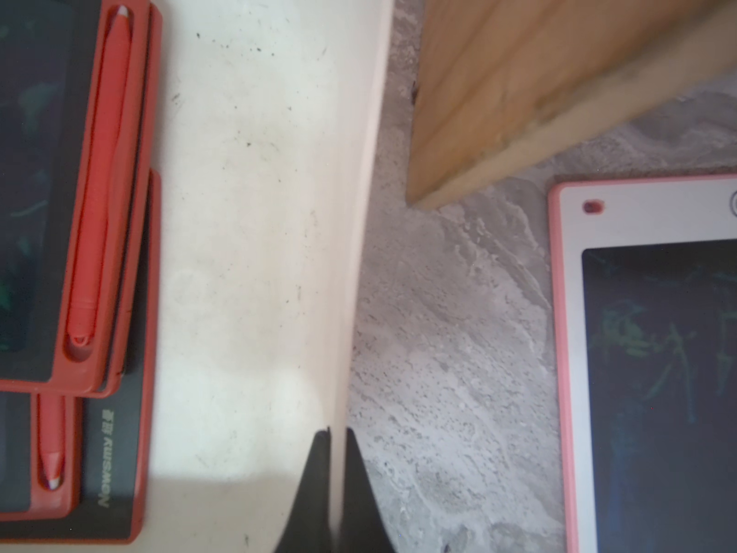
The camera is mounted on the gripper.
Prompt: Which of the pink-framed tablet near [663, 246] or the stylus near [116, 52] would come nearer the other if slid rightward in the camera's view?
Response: the stylus

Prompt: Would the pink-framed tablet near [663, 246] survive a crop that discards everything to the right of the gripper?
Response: no

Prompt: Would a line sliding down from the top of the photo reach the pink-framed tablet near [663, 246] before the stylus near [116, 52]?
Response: no

